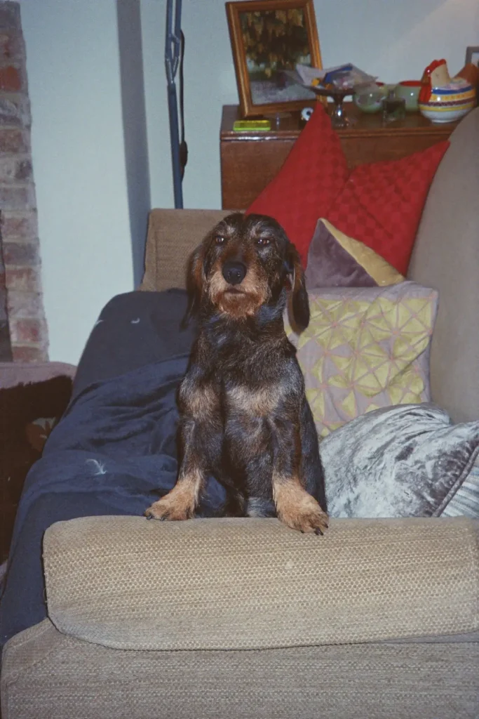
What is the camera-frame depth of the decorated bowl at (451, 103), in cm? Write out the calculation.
Opposite edges: (419, 102), (475, 101)
Real size across the view ≈ 26.0 cm
Size in the image = sqrt((475 - 419)^2 + (102 - 101)^2) = 56 px
Focal length ≈ 720 px
Depth = focal length * real size / size in the image = 720 * 26.0 / 56 = 334.3 cm
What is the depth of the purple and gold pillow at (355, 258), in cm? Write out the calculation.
Opposite edges: (305, 276), (403, 277)
Real size across the view ≈ 33.0 cm
Size in the image = sqrt((403 - 305)^2 + (277 - 276)^2) = 98 px
Depth = focal length * real size / size in the image = 720 * 33.0 / 98 = 242.4 cm
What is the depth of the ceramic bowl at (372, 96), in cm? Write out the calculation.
Opposite edges: (353, 96), (387, 96)
Real size across the view ≈ 16.8 cm
Size in the image = 387 - 353 = 34 px
Depth = focal length * real size / size in the image = 720 * 16.8 / 34 = 355.8 cm
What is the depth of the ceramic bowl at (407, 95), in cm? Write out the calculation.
Opposite edges: (408, 80), (408, 111)
Real size across the view ≈ 15.8 cm
Size in the image = 111 - 80 = 31 px
Depth = focal length * real size / size in the image = 720 * 15.8 / 31 = 367.0 cm
